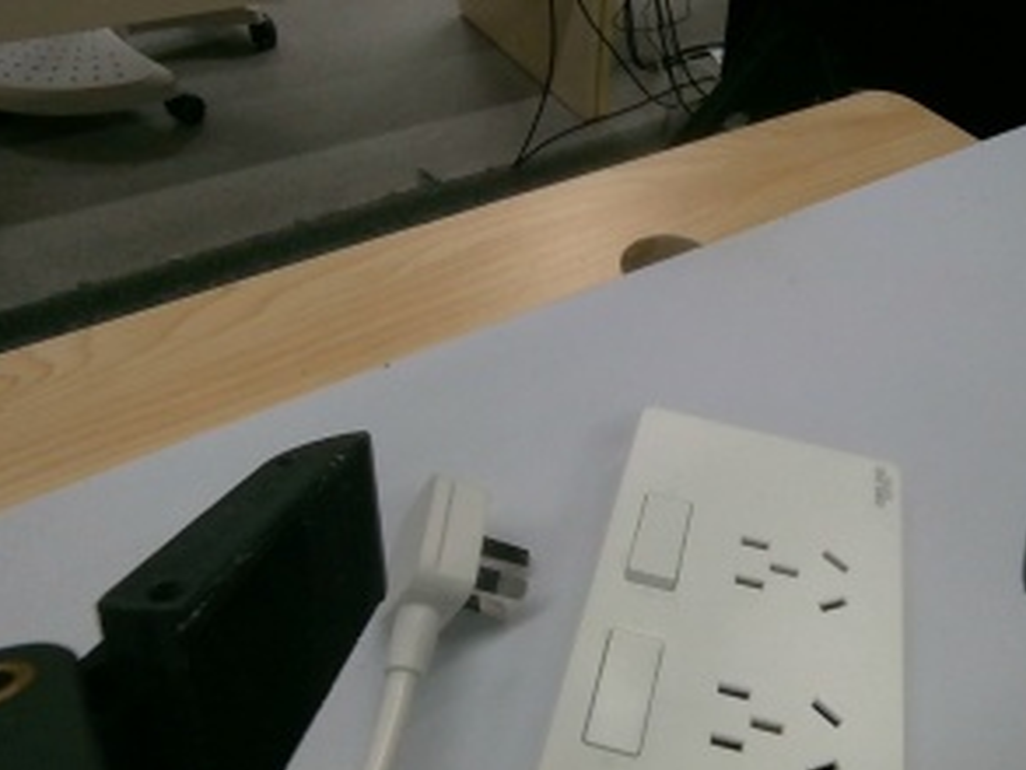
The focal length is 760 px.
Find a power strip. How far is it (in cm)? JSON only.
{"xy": [723, 736], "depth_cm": 18.0}
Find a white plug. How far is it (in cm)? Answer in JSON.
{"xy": [470, 568], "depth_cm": 19.7}
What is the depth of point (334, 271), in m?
0.340
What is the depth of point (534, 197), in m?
0.387
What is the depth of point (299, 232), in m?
1.298
